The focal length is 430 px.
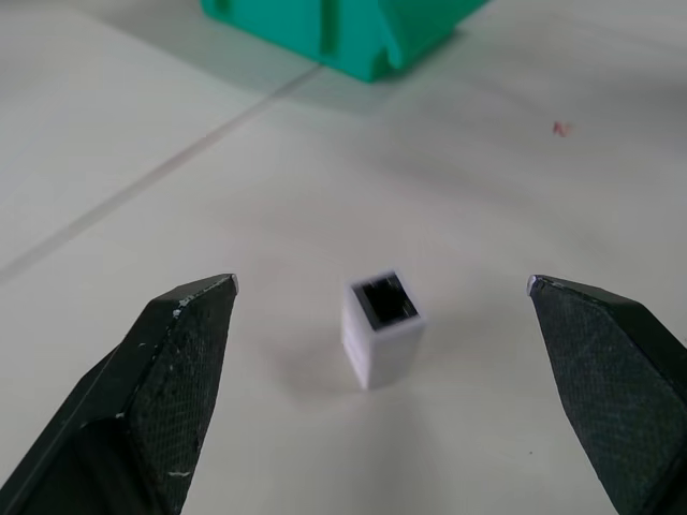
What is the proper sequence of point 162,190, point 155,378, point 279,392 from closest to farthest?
point 155,378, point 279,392, point 162,190

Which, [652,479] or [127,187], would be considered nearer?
[652,479]

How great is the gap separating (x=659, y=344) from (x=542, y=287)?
0.102ft

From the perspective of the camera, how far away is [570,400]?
0.277 ft

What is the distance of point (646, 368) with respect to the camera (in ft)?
0.209

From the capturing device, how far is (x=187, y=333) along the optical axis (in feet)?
0.239

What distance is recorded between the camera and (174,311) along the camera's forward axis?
72 mm

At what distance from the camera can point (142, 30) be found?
0.281 metres

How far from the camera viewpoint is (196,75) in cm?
25.1

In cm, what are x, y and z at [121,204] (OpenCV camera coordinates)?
(-10.0, -2.5, 19.0)

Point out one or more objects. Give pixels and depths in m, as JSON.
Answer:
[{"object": "white coupler", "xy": [381, 329], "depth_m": 0.115}]

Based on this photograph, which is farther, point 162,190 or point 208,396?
point 162,190

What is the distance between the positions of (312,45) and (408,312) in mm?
181

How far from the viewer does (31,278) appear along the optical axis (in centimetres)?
16.6

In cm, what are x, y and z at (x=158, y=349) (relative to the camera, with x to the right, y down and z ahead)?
(-2.8, 1.4, 6.4)

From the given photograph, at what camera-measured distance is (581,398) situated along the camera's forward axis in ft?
0.264
